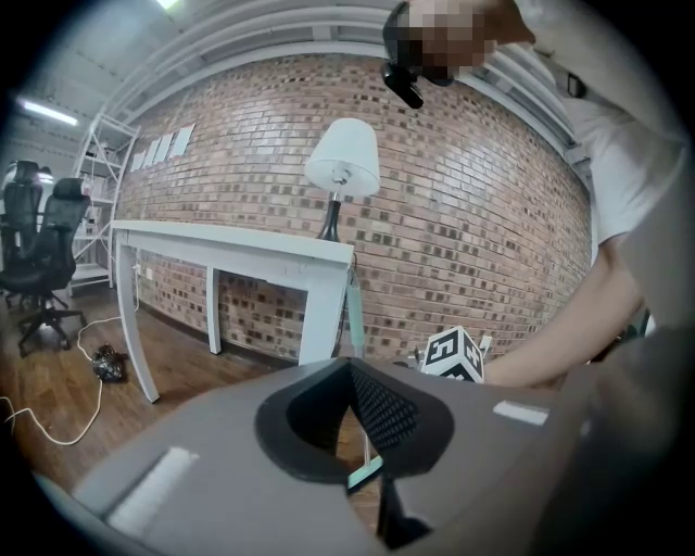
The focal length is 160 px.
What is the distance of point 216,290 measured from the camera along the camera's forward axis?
821 millimetres

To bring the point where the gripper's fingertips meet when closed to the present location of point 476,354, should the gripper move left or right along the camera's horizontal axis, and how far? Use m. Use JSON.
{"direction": "right", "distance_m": 0.168}

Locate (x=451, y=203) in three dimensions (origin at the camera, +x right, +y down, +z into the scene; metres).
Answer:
(0.587, -0.425, 0.792)

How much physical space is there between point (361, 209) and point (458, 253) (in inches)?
23.84

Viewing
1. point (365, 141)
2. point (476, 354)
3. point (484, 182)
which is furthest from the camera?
point (484, 182)

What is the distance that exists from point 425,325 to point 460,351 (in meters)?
0.805

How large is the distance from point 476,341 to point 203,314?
183.8 centimetres

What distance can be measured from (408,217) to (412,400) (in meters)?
0.890

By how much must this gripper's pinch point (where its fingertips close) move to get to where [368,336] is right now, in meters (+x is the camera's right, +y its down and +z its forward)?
(0.109, 0.271, 0.773)

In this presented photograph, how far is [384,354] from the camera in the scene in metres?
0.896

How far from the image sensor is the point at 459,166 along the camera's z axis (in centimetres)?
76.2

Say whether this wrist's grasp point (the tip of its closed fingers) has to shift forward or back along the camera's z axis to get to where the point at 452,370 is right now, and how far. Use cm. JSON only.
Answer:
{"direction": "forward", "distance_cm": 4.6}

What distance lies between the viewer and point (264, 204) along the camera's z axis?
2.632 feet

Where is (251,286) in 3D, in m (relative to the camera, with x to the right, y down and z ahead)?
(-0.546, 0.045, 0.851)

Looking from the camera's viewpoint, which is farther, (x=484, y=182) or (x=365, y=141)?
(x=484, y=182)

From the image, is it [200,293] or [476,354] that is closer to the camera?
[476,354]

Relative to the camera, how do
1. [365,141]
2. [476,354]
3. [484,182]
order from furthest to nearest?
[484,182], [365,141], [476,354]

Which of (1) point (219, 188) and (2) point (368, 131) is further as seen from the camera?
(1) point (219, 188)

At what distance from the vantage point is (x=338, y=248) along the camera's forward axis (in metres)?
0.203

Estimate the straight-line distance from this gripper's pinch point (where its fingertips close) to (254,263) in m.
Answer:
0.216

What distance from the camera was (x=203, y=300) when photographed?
86.9 cm

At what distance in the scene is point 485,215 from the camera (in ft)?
2.612

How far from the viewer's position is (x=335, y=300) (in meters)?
0.235

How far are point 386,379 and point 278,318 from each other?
914 mm

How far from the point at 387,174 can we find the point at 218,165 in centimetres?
105.4

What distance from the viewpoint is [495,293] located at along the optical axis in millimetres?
854

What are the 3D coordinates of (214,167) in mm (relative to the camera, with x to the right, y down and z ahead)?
(-867, -721, 768)
